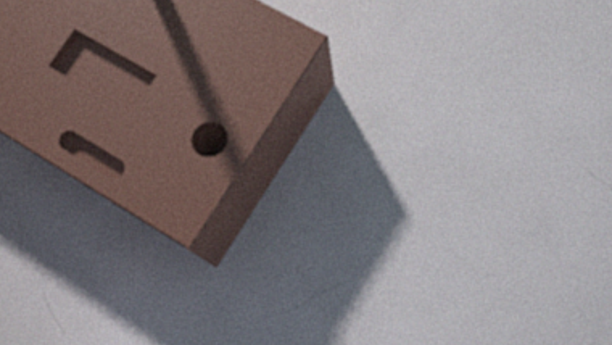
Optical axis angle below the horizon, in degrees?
72 degrees
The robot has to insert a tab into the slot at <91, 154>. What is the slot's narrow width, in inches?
0.3 inches
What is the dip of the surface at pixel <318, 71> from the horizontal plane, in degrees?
90 degrees
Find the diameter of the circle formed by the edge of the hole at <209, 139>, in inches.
0.5 inches
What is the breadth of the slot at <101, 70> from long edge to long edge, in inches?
0.6 inches
